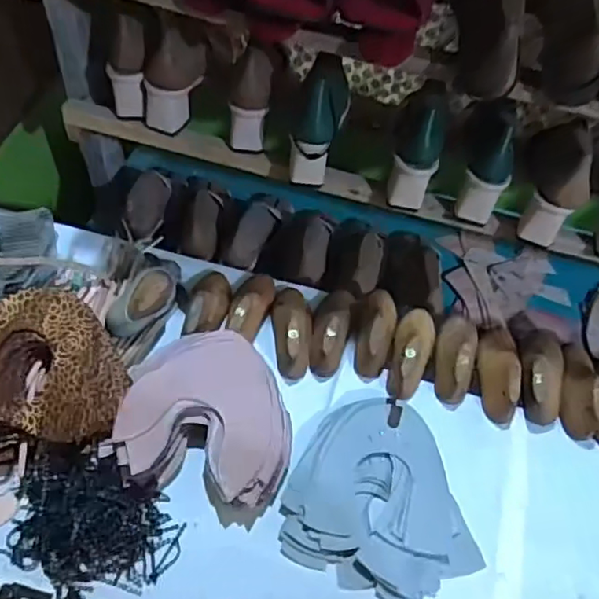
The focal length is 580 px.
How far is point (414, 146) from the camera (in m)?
0.688
